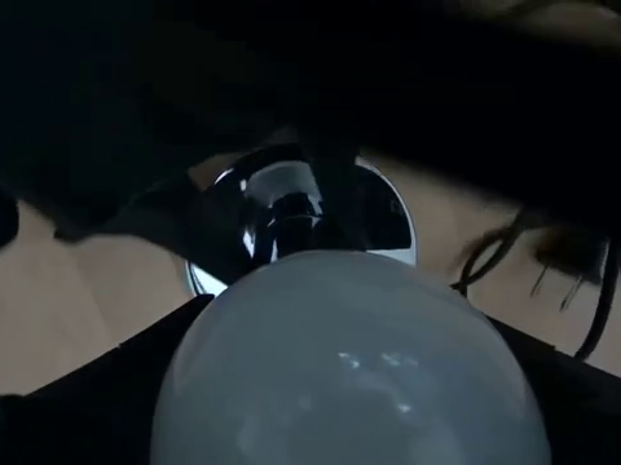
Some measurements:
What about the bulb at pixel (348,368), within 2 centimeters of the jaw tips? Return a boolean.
false

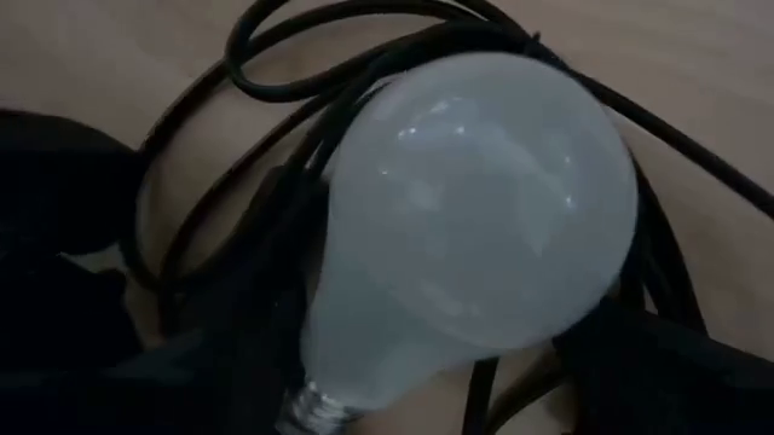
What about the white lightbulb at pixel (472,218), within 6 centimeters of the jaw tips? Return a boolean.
true

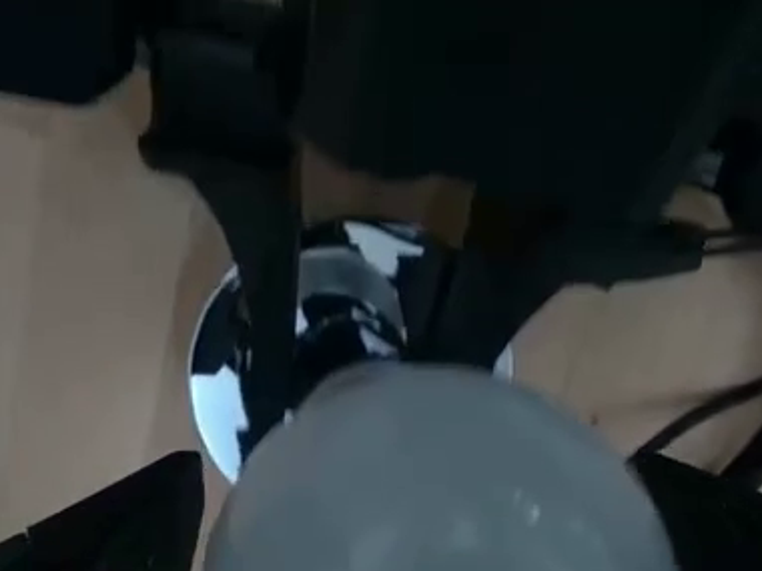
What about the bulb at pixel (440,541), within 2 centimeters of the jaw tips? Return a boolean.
false

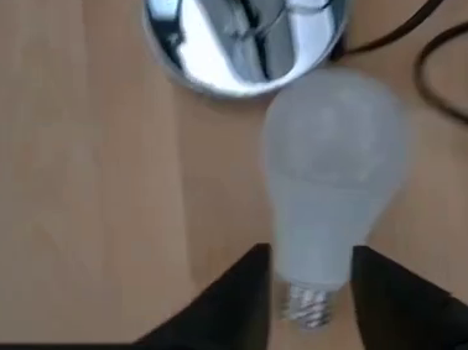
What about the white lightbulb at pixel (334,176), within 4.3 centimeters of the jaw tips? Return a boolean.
false

